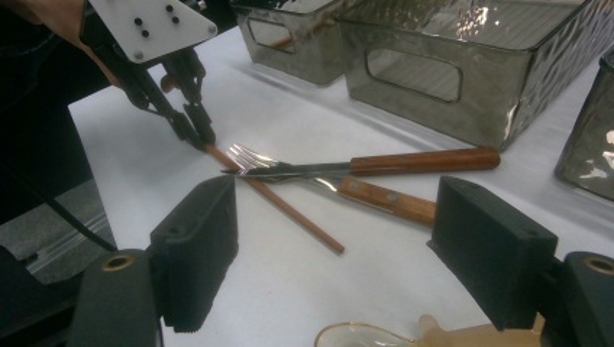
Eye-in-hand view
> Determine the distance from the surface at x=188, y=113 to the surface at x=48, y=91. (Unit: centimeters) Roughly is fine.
Estimated: 100 centimeters.
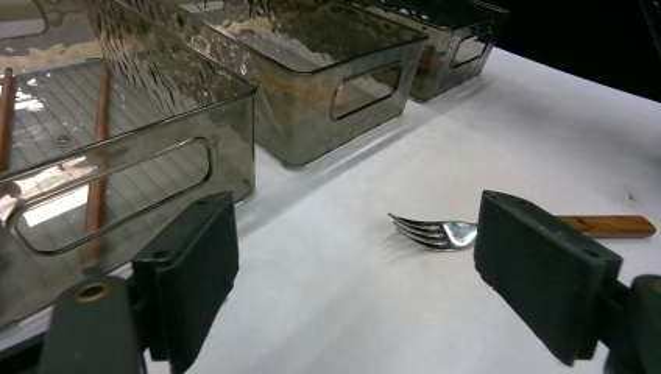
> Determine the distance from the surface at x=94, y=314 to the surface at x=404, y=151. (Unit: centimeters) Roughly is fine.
Estimated: 26 centimeters.
